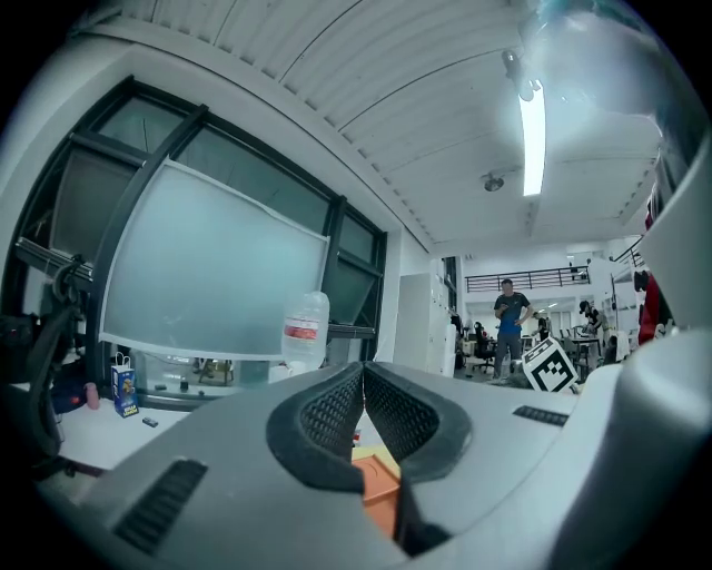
How far from the camera would you say the point at (224,294) is in m?
Answer: 1.01 meters
Which is farther from the spot the photo was taken from, the point at (387,290) or the point at (456,144)?
Answer: the point at (387,290)
Measure the straight-line distance from the point at (401,333) to the point at (456,144). (Unit: m)
Answer: 2.14 meters
